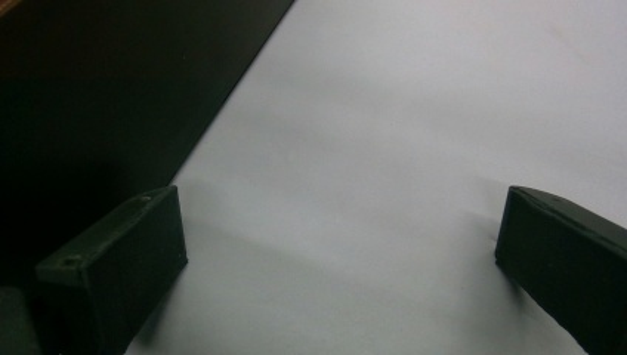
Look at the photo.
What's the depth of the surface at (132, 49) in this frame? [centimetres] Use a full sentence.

The camera is separated from the surface at (132, 49) by 6.5 centimetres.

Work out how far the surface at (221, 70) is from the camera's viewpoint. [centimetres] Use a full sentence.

Measured from the camera, the surface at (221, 70) is 10.3 centimetres away.

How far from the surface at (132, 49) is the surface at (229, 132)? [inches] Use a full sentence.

Going straight from the surface at (229, 132) to the surface at (132, 49) covers 1.8 inches.

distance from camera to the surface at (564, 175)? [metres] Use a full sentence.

Measured from the camera, the surface at (564, 175) is 0.098 metres away.

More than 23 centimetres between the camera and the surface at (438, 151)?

No.

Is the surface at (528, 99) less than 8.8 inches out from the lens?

Yes.

